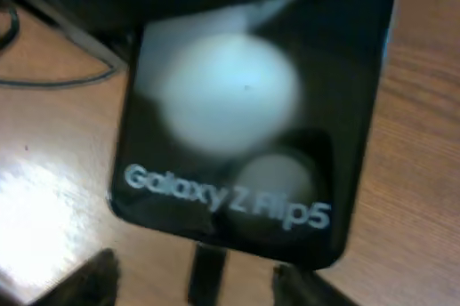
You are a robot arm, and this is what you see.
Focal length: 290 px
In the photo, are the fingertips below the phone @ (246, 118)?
Yes.
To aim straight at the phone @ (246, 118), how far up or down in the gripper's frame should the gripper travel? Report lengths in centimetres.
4.8 cm up.
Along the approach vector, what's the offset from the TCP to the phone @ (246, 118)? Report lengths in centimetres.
About 0.6 cm.
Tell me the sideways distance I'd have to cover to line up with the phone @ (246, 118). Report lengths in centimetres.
1.3 cm to the right.
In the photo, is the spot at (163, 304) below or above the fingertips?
Below.
